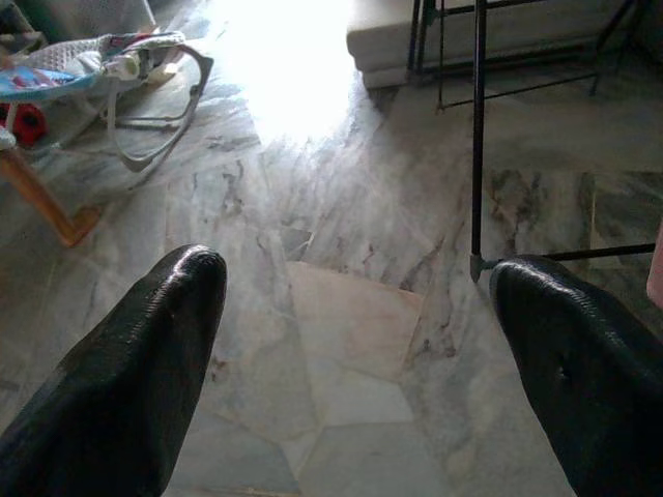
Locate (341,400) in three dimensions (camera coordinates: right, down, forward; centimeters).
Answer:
(1.1, 27.3, 74.7)

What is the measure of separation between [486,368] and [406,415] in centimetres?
16.7

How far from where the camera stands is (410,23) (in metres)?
1.184

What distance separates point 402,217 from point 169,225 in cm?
59.7

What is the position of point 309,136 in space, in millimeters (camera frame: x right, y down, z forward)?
(-77, -329, 1237)

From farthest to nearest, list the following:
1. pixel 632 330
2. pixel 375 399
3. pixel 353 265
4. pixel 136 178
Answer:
pixel 136 178 → pixel 353 265 → pixel 375 399 → pixel 632 330

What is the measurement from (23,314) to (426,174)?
102.4 centimetres

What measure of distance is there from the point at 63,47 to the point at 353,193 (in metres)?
1.102

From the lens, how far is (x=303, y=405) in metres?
0.750

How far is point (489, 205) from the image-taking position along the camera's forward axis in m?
0.964

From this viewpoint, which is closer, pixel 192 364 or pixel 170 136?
pixel 192 364

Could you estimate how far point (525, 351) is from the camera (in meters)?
0.087

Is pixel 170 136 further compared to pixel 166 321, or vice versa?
pixel 170 136

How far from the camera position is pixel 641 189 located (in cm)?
93.2

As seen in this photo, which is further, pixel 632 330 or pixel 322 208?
pixel 322 208

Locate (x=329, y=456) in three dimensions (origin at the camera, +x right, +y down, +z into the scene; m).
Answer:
(-0.009, 0.348, 0.693)

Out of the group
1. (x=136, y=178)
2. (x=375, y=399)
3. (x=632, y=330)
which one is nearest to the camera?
(x=632, y=330)

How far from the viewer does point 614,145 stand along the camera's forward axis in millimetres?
1029

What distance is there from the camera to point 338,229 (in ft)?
3.250

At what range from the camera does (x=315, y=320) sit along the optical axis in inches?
33.47

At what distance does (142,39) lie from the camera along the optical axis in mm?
1302

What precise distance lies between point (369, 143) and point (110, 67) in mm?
737

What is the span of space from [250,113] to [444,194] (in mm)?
713
